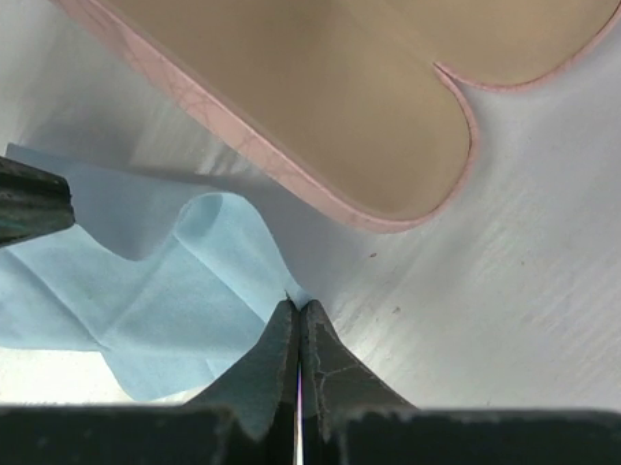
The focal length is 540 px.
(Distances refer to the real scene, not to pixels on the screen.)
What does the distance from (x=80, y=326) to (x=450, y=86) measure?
0.16 m

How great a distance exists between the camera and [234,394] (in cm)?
8.1

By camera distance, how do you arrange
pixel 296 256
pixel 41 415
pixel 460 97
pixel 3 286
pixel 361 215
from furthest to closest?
1. pixel 3 286
2. pixel 296 256
3. pixel 460 97
4. pixel 361 215
5. pixel 41 415

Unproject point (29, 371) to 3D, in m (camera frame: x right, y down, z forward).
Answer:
(-0.116, 0.057, 0.217)

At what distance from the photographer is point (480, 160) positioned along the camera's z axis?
163 millimetres

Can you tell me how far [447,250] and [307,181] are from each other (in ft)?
0.23

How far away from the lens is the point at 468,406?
190 millimetres

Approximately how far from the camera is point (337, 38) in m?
0.15

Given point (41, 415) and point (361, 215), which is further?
point (361, 215)

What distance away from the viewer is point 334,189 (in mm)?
123

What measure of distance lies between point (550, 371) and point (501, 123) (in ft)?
0.27

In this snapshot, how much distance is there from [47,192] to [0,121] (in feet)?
0.24

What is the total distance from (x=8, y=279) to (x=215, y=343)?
86mm

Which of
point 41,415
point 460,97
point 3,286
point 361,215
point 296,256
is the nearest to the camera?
point 41,415

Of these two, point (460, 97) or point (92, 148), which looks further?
point (92, 148)

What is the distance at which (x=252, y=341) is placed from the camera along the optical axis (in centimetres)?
18.6

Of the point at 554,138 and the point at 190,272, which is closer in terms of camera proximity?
the point at 554,138

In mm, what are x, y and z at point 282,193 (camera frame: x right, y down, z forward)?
(-9, -13, 178)

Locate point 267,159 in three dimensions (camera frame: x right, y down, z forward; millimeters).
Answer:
(-10, -17, 124)

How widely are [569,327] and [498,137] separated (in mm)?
66

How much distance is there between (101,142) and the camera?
0.608 feet

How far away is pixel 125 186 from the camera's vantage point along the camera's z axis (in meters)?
0.18

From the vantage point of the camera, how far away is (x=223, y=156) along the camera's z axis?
17.9 centimetres
